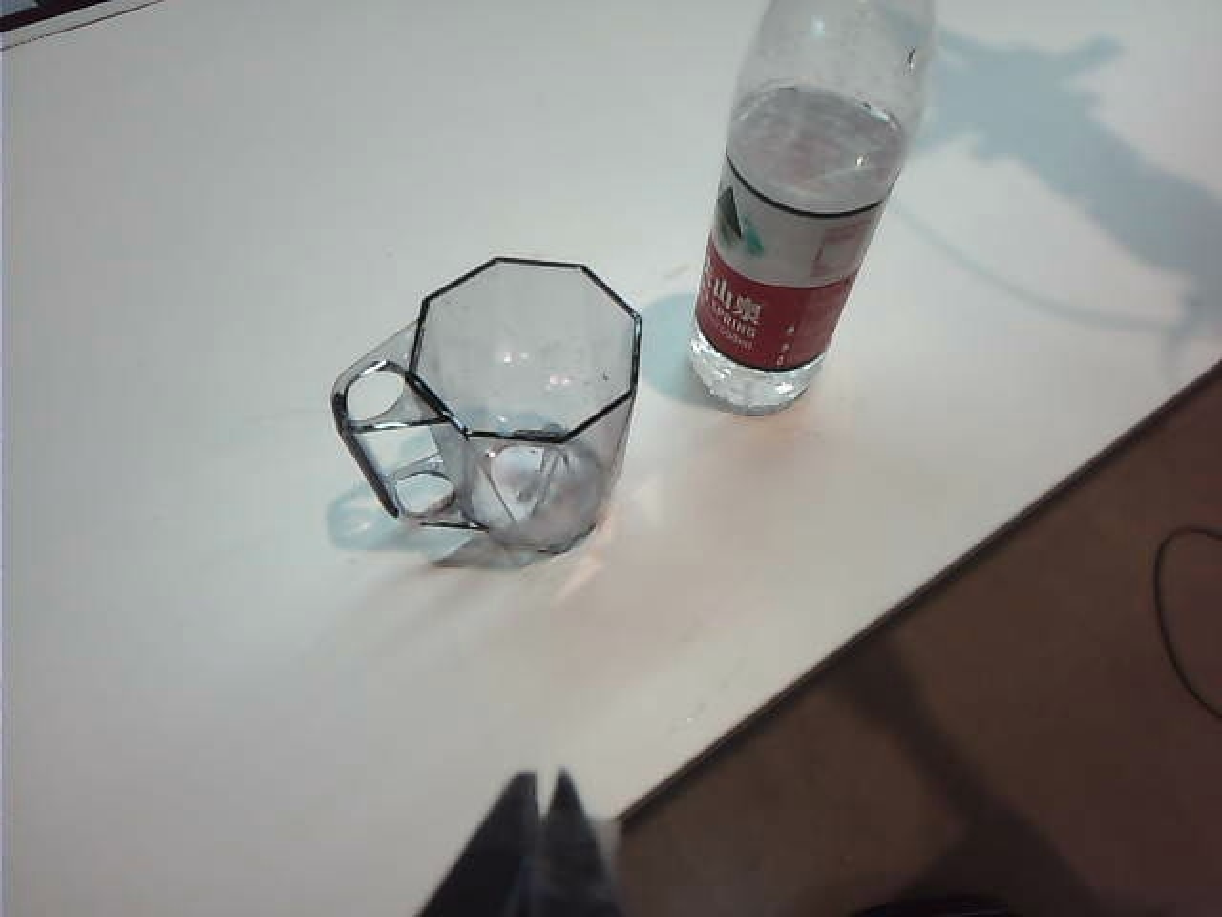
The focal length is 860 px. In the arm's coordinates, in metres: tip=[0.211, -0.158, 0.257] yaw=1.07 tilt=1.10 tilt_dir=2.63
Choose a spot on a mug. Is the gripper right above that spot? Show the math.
Mug: pixel (516, 367)
Where the gripper would land: below the image
Gap right in the image ≈ -0.035 m
Gap up in the image ≈ 0.205 m
Image right, in the arm's axes = (cos(yaw), sin(yaw)) = (cos(1.07), sin(1.07)) = (0.480, 0.877)
Image up, in the arm's axes = (-sin(yaw), cos(yaw)) = (-0.877, 0.480)
Move = gap right · image right + gap up · image up = -0.035 · (0.480, 0.877) + 0.205 · (-0.877, 0.480) = (-0.197, 0.068) m
Goal = tip + move = (0.211, -0.158) + (-0.197, 0.068) = (0.014, -0.090) m
Distance to move = √((-0.197)² + 0.068²) = 0.208 m
Lined up (within 0.02 m)? 0.208 ≥ 0.02, so no
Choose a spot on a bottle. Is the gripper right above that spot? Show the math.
Bottle: pixel (829, 96)
Where the gripper would land: below the image
Gap right in the image ≈ 0.072 m
Gap up in the image ≈ 0.235 m
Image right, in the arm's axes = (cos(yaw), sin(yaw)) = (cos(1.07), sin(1.07)) = (0.480, 0.877)
Image up, in the arm's axes = (-sin(yaw), cos(yaw)) = (-0.877, 0.480)
Move = gap right · image right + gap up · image up = 0.072 · (0.480, 0.877) + 0.235 · (-0.877, 0.480) = (-0.172, 0.176) m
Goal = tip + move = (0.211, -0.158) + (-0.172, 0.176) = (0.039, 0.018) m
Distance to move = √((-0.172)² + 0.176²) = 0.246 m
Lined up (within 0.02 m)? 0.246 ≥ 0.02, so no
